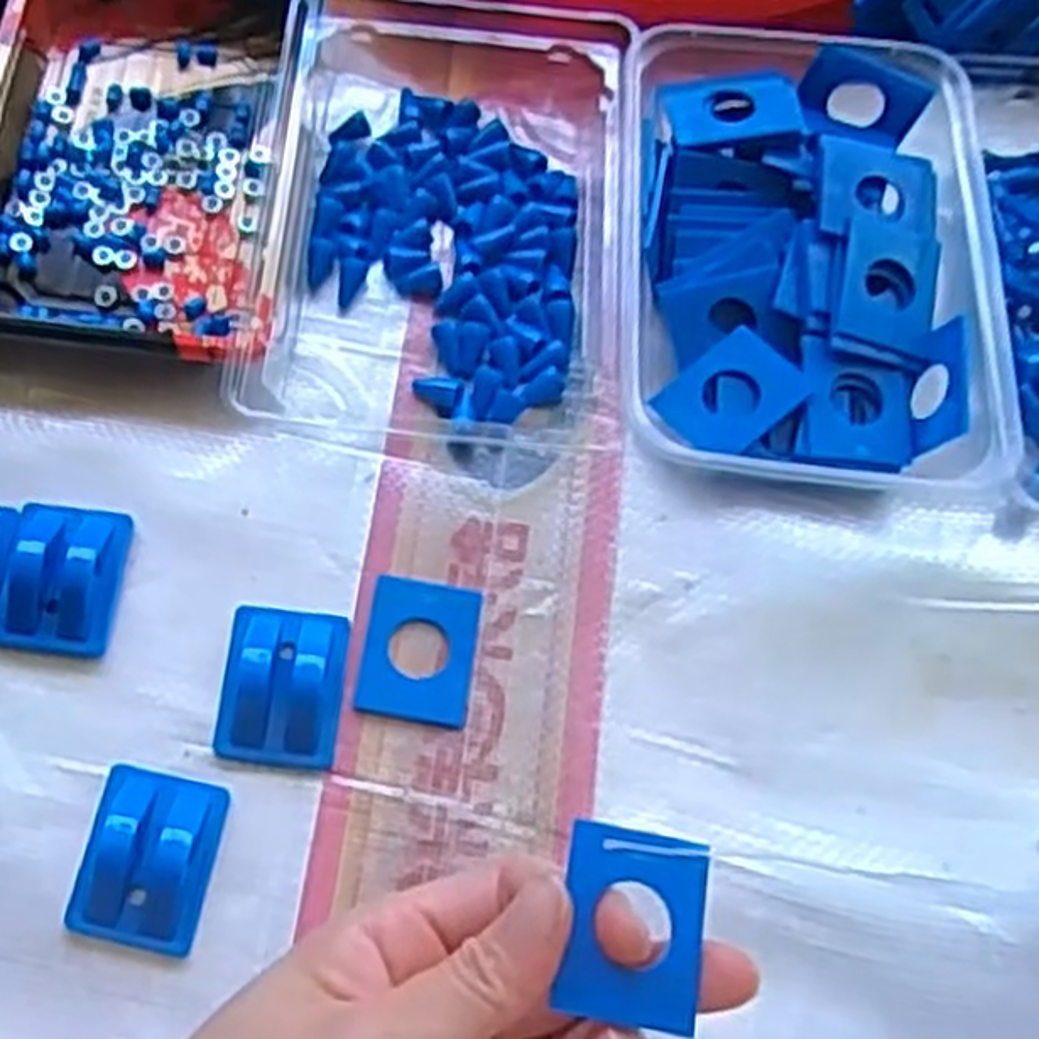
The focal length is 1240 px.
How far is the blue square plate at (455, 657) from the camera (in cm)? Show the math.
Edges: (429, 582), (405, 722)
Real size ≈ 4.1 cm
Size in the image = √((429 − 405)² + (722 − 582)²) = 142 px
Distance = focal length × real size / size in the image = 1240 × 4.1 / 142 = 35.8 cm
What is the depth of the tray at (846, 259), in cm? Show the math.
Edges: (823, 40), (823, 484)
Real size ≈ 14.3 cm
Size in the image = 484 − 40 = 444 px
Distance = focal length × real size / size in the image = 1240 × 14.3 / 444 = 39.9 cm
